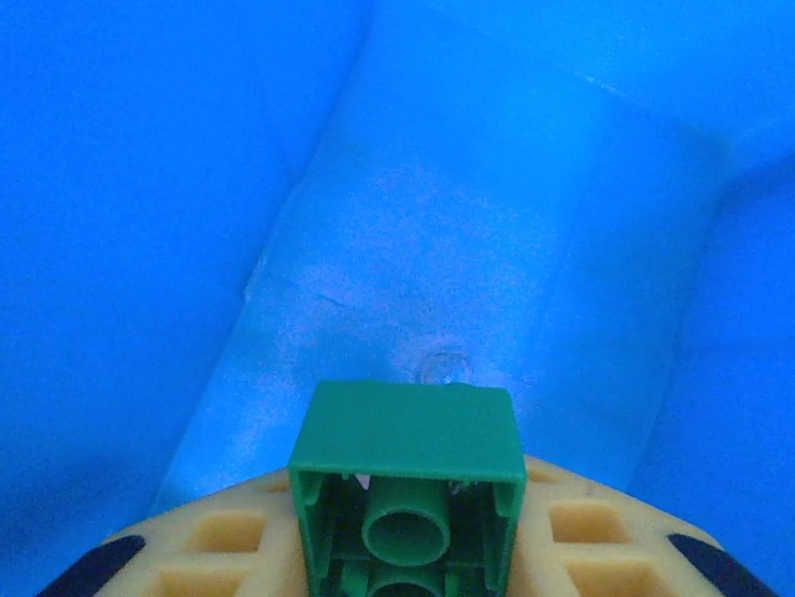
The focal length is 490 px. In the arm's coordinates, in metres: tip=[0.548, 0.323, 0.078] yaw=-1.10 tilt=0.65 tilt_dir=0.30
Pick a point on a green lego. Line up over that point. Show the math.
Green lego: at (429, 529)
Going straight down, the gripper lands at: (404, 482)
Error right in the image ~ 0.002 m
Error up in the image ~ -0.004 m
Image right, in the arm's axes = (cos(yaw), sin(yaw)) = (cos(-1.10), sin(-1.10)) = (0.454, -0.891)
Image up, in the arm's axes = (-sin(yaw), cos(yaw)) = (0.891, 0.454)
Move = error right * image right + error up * image up = 0.002 * (0.454, -0.891) + (-0.004) * (0.891, 0.454) = (-0.003, -0.004) m
Goal = tip + move = (0.548, 0.323) + (-0.003, -0.004) = (0.545, 0.319) m
Length of the move = sqrt((-0.003)**2 + (-0.004)**2) = 0.005 m
Lined up before moving (within 0.02 m)? 0.005 < 0.02, so yes
